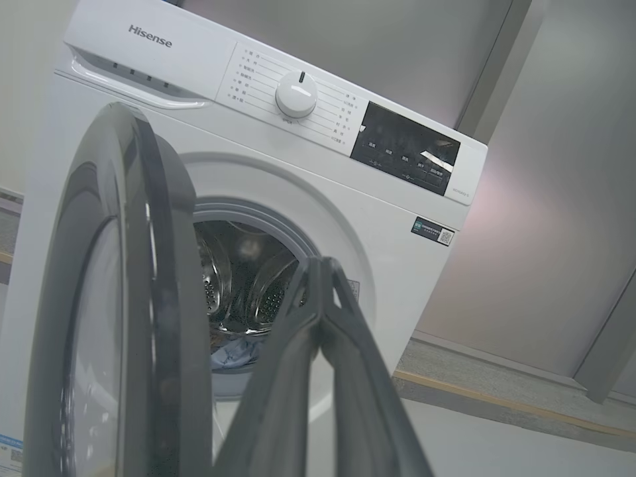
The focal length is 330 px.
The segment joining the surface at column 207, row 46 and the surface at column 532, row 239 has a length of one hundred forty-five centimetres.
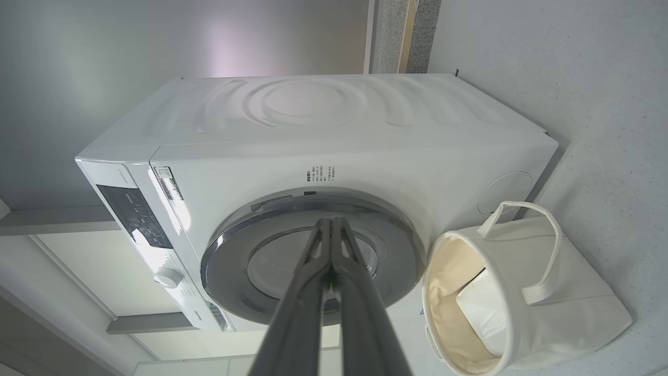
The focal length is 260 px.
The segment joining the surface at column 502, row 362 and the surface at column 300, row 114 has a length of fifty-four centimetres.
